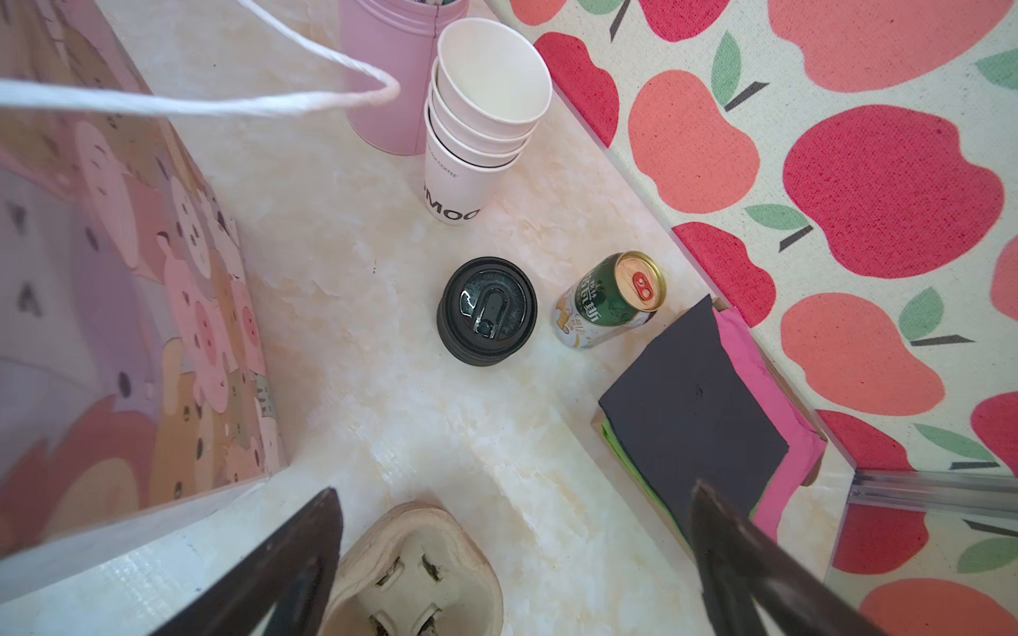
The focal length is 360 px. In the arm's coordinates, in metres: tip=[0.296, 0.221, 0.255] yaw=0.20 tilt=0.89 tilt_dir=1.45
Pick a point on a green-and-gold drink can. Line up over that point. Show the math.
Green-and-gold drink can: at (606, 300)
Where the gripper would land: (409, 467)
Offset right in the picture ~ 0.144 m
Offset up in the picture ~ 0.126 m
Picture right, in the arm's axes = (cos(yaw), sin(yaw)) = (cos(0.20), sin(0.20)) = (0.980, 0.199)
Picture up, in the arm's axes = (-sin(yaw), cos(yaw)) = (-0.199, 0.980)
Move = offset right * picture right + offset up * picture up = 0.144 * (0.980, 0.199) + 0.126 * (-0.199, 0.980) = (0.116, 0.152) m
Goal = tip + move = (0.296, 0.221) + (0.116, 0.152) = (0.412, 0.373) m
Length of the move = sqrt(0.116**2 + 0.152**2) = 0.191 m
Lined up to begin with (within 0.02 m)? 0.191 >= 0.02, so no
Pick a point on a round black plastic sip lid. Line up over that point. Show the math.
Round black plastic sip lid: at (488, 311)
Where the gripper would land: (409, 467)
Offset right in the picture ~ 0.051 m
Offset up in the picture ~ 0.118 m
Picture right, in the arm's axes = (cos(yaw), sin(yaw)) = (cos(0.20), sin(0.20)) = (0.980, 0.199)
Picture up, in the arm's axes = (-sin(yaw), cos(yaw)) = (-0.199, 0.980)
Move = offset right * picture right + offset up * picture up = 0.051 * (0.980, 0.199) + 0.118 * (-0.199, 0.980) = (0.026, 0.126) m
Goal = tip + move = (0.296, 0.221) + (0.026, 0.126) = (0.322, 0.347) m
Length of the move = sqrt(0.026**2 + 0.126**2) = 0.129 m
Lined up to begin with (within 0.02 m)? 0.129 >= 0.02, so no
